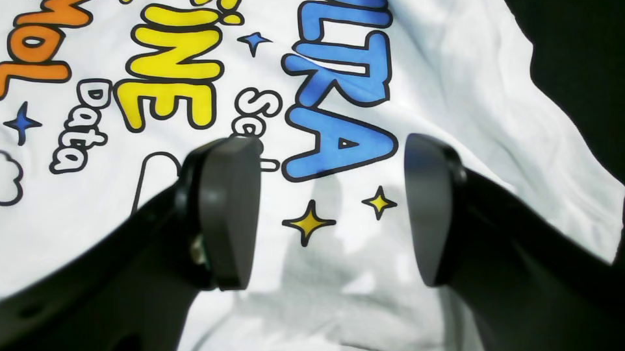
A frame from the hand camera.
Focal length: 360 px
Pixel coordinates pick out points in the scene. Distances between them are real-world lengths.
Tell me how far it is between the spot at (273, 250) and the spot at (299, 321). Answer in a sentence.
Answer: The distance is about 43 millimeters.
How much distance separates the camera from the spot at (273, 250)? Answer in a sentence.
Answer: The depth is 222 millimeters.
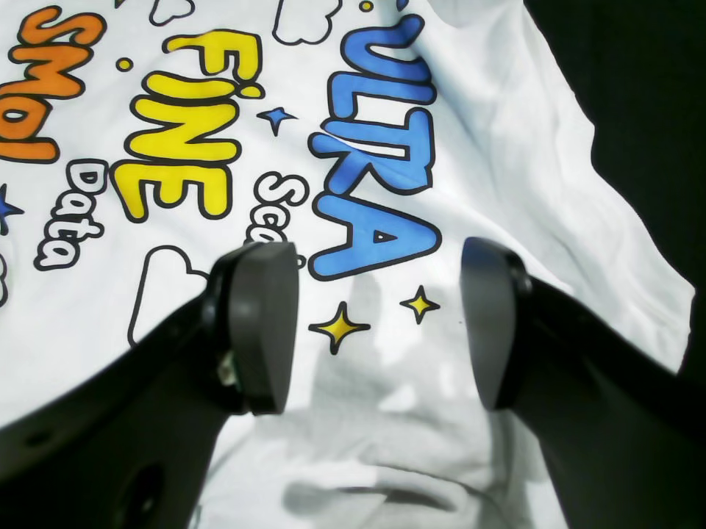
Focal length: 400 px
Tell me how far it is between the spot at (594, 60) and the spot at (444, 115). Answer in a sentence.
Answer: The distance is about 126 millimeters.
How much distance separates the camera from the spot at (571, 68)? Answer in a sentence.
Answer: The depth is 279 millimeters.
